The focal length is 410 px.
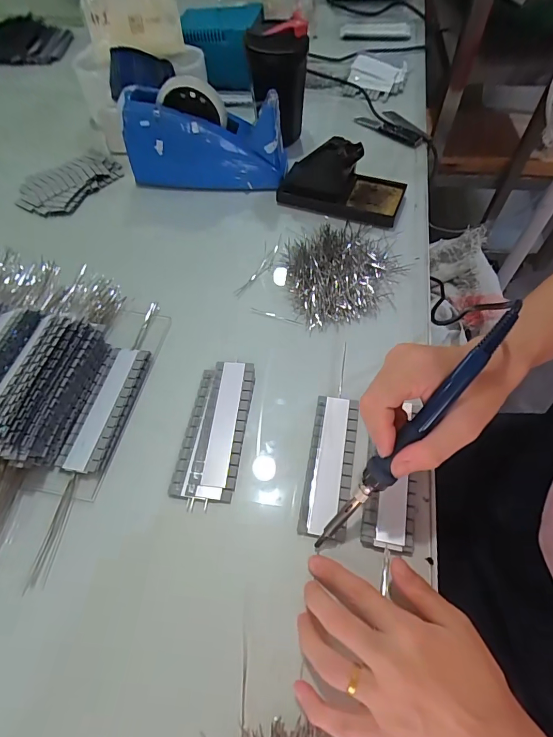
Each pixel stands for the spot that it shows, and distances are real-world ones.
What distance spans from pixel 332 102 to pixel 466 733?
2.732 feet

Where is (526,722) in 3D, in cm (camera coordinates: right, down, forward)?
(14.9, 21.2, 24.5)

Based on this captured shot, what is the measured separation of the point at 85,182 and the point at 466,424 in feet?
1.899

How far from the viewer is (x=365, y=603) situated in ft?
0.925

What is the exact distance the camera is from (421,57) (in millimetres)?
843

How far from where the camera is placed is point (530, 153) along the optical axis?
1.198 m

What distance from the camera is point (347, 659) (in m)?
0.257

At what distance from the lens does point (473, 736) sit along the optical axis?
0.767 feet

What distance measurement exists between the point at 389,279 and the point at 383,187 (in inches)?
6.42

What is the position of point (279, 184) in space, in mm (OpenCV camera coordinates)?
(5, -257, 571)

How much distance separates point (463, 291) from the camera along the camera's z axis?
982 mm

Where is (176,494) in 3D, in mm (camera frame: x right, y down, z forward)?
(-85, 107, 348)

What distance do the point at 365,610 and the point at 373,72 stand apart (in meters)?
0.846

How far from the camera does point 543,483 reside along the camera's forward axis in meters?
0.454

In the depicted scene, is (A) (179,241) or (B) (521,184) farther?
(B) (521,184)

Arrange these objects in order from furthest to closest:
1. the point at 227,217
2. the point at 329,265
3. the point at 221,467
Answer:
the point at 227,217
the point at 329,265
the point at 221,467

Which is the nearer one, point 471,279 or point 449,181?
point 471,279

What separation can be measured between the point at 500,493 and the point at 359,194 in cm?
40.8

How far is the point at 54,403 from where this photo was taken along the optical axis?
0.362 metres

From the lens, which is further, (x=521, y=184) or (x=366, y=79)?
(x=521, y=184)

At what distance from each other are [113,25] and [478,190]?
3.840 feet

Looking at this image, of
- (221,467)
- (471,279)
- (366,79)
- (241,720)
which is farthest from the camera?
(471,279)

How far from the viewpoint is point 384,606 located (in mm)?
278
